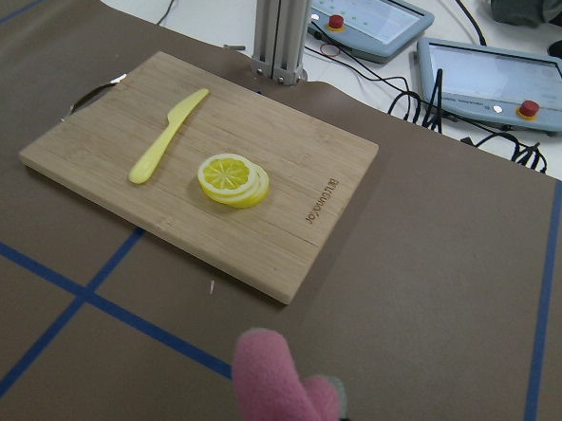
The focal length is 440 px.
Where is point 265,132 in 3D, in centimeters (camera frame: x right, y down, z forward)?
(-1.9, -9.4, 52.5)

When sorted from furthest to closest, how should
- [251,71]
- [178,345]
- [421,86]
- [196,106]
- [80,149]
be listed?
1. [421,86]
2. [251,71]
3. [196,106]
4. [80,149]
5. [178,345]

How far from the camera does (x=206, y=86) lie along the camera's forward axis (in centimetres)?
56.5

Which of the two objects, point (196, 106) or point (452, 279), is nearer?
point (452, 279)

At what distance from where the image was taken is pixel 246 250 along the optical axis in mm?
422

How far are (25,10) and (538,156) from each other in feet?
2.60

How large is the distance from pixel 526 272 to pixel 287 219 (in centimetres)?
25.7

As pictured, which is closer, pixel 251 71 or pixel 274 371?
pixel 274 371

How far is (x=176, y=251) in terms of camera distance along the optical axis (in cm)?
43.2

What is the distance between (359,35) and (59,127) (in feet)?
1.94

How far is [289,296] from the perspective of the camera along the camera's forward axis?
39.9 centimetres

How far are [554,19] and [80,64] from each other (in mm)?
1041

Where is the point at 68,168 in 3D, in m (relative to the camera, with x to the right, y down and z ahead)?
(-0.221, -0.044, 0.462)

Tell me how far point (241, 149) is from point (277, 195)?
7.8cm

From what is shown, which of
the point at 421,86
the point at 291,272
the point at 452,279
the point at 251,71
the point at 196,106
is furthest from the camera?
the point at 421,86

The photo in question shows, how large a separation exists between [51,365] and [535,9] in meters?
1.13

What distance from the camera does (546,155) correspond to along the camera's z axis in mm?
720

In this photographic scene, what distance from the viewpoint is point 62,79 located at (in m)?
0.57

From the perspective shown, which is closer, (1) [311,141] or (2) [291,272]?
(2) [291,272]

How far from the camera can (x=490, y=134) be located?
0.72m

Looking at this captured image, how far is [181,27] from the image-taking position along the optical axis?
33.92 inches

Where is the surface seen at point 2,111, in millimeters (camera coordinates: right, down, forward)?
(-331, -118, 525)

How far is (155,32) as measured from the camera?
2.147 ft
